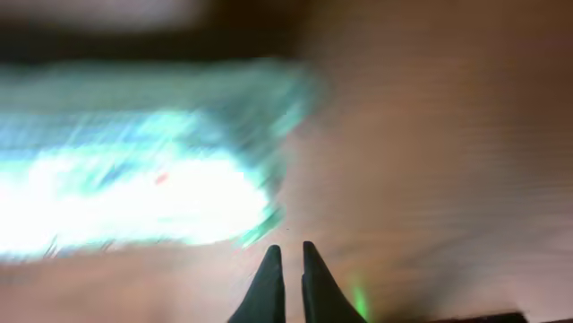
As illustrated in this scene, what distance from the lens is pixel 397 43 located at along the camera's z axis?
0.315 ft

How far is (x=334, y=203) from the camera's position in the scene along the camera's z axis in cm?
15.2

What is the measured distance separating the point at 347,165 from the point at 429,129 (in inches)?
1.49

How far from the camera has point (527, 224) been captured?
0.651 ft

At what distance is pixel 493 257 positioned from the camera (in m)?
0.230

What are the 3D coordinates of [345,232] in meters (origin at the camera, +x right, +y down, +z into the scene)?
(0.037, 0.043, 0.174)

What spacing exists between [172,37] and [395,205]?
0.136 metres

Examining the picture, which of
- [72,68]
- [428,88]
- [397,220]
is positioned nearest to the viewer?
[72,68]

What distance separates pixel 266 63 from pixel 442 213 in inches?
5.64

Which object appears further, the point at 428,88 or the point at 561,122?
the point at 561,122

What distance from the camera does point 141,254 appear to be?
16.2 centimetres

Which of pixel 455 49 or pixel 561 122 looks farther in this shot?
pixel 561 122

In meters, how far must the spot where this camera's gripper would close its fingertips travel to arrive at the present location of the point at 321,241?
0.088

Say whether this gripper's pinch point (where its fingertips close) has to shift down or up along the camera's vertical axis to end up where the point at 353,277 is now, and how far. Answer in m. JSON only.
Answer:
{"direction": "down", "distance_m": 0.054}

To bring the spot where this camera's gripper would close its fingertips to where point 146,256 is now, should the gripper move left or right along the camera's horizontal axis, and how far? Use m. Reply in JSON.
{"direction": "left", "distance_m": 0.078}

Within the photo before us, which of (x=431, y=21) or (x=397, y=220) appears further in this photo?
(x=397, y=220)

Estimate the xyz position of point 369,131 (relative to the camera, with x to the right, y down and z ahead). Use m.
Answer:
(0.036, -0.012, 0.121)

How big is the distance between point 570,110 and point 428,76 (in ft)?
0.255

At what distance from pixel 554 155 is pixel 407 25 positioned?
4.81 inches

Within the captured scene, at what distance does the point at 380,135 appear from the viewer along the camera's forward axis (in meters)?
0.123

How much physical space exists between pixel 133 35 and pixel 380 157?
106mm

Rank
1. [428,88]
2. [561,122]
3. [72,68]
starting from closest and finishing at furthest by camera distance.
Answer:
[72,68]
[428,88]
[561,122]

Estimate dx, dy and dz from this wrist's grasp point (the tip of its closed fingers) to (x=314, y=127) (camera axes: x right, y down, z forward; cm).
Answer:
(1.2, -4.8, 2.1)

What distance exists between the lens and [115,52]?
86mm

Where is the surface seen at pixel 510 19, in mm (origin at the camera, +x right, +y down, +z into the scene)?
(75, -47, 95)

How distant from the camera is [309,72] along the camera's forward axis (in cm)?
9.9

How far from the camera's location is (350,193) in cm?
14.8
